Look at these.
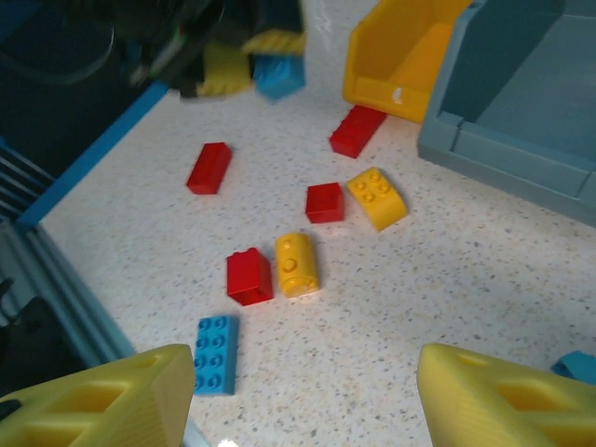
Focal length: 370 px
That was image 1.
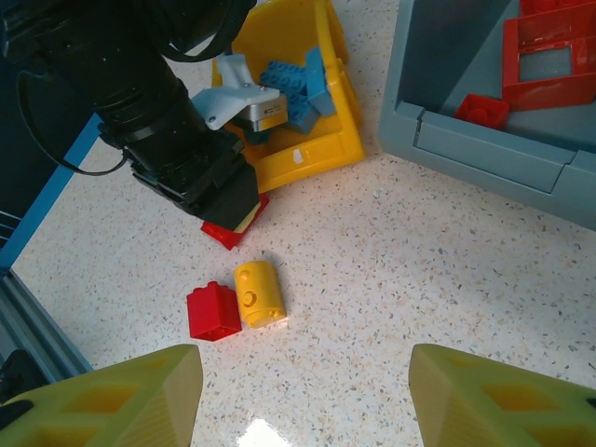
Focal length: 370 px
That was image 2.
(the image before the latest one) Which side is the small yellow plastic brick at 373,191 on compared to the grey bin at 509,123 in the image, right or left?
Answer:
left
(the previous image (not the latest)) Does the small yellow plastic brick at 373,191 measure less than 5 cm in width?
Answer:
yes
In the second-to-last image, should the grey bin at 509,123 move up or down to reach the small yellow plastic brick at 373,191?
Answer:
down
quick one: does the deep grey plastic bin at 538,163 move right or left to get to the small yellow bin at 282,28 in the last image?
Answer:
left
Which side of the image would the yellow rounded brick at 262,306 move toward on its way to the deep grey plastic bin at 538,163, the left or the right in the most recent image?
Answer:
right
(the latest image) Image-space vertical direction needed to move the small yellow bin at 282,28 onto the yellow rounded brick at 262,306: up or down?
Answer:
down
